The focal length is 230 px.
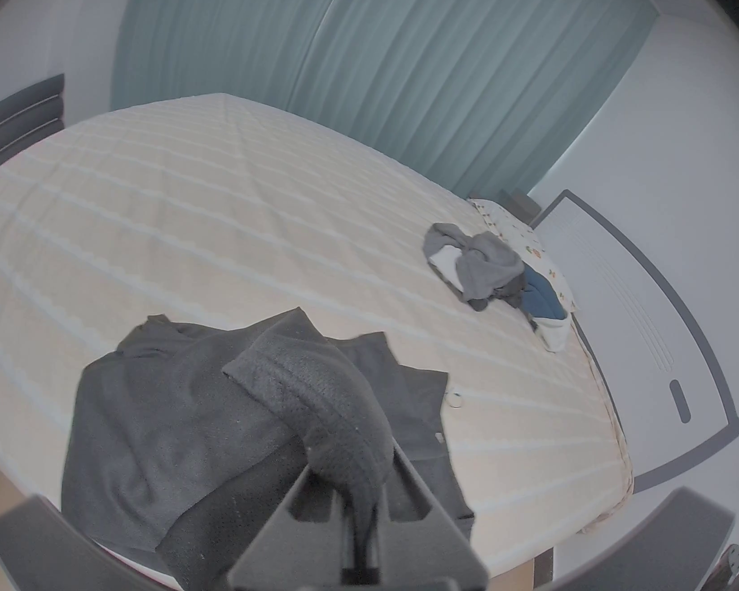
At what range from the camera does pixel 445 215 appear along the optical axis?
818 mm

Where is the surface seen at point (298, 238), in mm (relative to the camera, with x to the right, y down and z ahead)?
(-110, -91, 351)

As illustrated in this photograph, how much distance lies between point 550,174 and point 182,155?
198.0 cm

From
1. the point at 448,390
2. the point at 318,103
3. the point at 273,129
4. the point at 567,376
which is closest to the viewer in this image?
the point at 448,390

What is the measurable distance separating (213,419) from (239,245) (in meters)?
0.230

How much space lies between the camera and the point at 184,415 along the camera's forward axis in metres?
0.122

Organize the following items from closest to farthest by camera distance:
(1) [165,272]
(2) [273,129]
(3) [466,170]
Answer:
1. (1) [165,272]
2. (2) [273,129]
3. (3) [466,170]

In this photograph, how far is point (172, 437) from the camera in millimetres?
108

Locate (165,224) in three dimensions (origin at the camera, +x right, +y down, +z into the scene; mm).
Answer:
(-275, -102, 245)

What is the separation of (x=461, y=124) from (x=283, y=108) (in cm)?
110.6

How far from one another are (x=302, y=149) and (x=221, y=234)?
1.693 feet

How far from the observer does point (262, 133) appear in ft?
2.004

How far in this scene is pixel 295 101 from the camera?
1.164 metres

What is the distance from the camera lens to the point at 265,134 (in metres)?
0.611

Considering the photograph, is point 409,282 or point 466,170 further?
point 466,170

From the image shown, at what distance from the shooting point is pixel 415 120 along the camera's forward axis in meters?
1.236

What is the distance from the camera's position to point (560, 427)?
1.209ft

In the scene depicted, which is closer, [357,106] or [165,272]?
[165,272]

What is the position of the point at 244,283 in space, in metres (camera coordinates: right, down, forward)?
(-0.147, -0.016, 0.254)

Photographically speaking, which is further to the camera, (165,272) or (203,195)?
(203,195)

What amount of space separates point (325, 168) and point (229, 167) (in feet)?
0.904

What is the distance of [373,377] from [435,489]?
0.454 ft

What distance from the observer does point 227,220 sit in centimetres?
30.5
